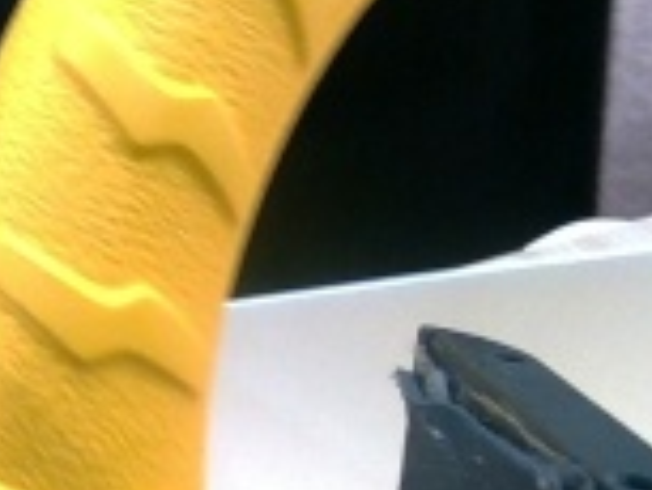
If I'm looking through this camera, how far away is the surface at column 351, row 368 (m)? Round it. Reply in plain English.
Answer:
Depth: 0.27 meters.
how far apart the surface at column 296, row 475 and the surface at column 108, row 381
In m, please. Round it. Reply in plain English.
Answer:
Best guess: 0.17 meters.
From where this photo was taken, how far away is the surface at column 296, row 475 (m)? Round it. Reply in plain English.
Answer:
About 0.27 meters from the camera.
